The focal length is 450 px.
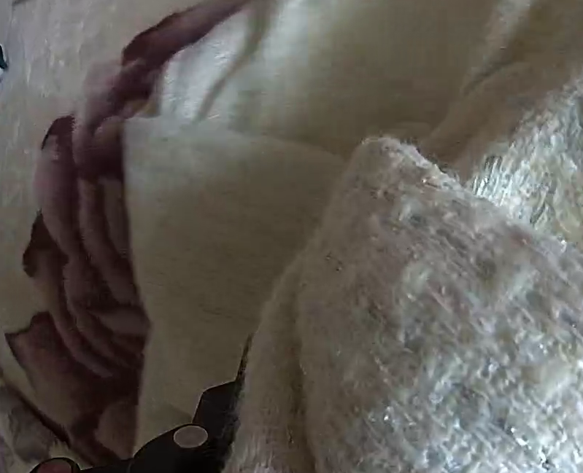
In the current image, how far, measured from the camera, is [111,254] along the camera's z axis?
31.9 cm

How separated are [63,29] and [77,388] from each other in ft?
1.082

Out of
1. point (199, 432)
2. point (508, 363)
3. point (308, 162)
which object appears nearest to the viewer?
point (508, 363)

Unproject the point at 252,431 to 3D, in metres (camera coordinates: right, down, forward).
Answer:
(-0.007, 0.032, 0.068)

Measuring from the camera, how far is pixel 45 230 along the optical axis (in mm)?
361

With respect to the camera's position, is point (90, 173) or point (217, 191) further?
point (90, 173)

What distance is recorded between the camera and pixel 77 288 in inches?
13.42

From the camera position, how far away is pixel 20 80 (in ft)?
1.265

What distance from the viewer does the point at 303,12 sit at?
0.224 meters

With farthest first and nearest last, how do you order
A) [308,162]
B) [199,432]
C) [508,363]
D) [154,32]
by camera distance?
[154,32]
[308,162]
[199,432]
[508,363]

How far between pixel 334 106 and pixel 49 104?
28.3 cm

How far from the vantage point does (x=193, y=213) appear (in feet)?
0.785

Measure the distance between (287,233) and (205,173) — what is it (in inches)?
2.27

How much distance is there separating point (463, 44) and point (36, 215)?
371 millimetres

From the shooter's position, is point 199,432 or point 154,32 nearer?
point 199,432

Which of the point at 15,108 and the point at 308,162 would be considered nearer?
the point at 308,162

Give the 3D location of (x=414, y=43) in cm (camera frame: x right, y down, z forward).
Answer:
(6.3, -10.1, 21.3)

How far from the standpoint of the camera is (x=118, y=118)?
313 mm

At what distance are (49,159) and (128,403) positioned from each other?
0.221 m

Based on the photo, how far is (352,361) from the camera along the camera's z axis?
0.207ft

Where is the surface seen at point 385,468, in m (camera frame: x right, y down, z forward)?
(0.012, 0.030, 0.052)

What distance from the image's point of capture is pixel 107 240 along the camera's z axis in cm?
32.0

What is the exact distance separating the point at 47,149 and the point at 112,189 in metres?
0.107
